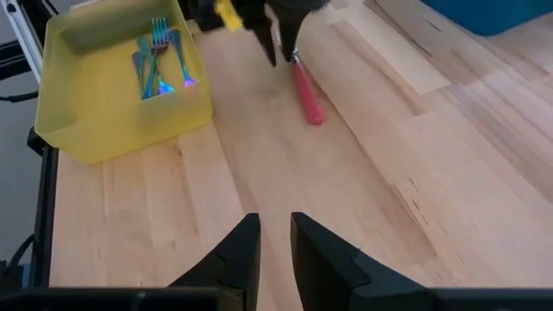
> Looking down the gripper's axis, how far ahead of the tips is the red-handled utensil @ (307, 94)? (in cm)
28.0 centimetres
> Where does the red-handled utensil @ (307, 94) sit laterally compared with the fingertips? (in cm)
Right by 5.9 centimetres
